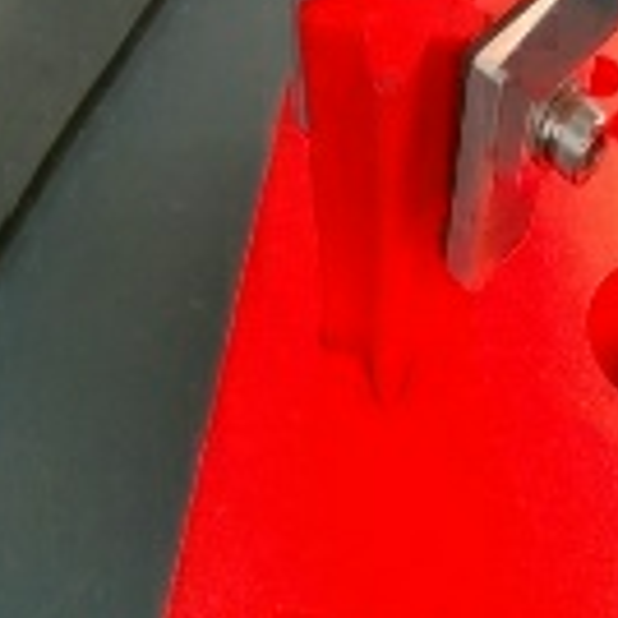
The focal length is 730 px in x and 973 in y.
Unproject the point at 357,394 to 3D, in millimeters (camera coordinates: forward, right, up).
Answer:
(177, 12, -16)

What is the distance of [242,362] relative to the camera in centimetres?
19.0

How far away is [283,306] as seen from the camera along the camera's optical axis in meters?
0.197

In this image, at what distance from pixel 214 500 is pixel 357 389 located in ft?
0.129

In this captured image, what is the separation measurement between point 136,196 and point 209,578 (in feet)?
0.521

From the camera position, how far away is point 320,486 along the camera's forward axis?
0.167 metres

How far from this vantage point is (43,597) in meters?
0.216

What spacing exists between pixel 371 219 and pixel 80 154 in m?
0.195

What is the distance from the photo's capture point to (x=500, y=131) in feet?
0.406

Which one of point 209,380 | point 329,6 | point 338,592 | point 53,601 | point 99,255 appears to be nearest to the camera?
point 329,6

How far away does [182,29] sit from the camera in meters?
0.337

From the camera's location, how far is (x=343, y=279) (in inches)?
6.43

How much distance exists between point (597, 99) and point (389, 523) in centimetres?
12.4

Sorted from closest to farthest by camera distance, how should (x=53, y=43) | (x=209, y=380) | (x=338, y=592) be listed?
(x=338, y=592) → (x=209, y=380) → (x=53, y=43)

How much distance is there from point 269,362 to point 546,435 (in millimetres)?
70

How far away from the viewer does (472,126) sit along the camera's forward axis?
12.7cm

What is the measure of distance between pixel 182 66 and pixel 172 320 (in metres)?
0.106

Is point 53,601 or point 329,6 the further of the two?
point 53,601

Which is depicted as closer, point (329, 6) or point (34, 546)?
point (329, 6)

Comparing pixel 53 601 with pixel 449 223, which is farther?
pixel 53 601

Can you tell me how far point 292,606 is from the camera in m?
0.153

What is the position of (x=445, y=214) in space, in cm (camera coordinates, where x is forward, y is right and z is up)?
(14.8, 2.8, 1.5)

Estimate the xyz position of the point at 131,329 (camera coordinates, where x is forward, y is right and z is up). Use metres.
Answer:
(0.259, -0.062, -0.006)
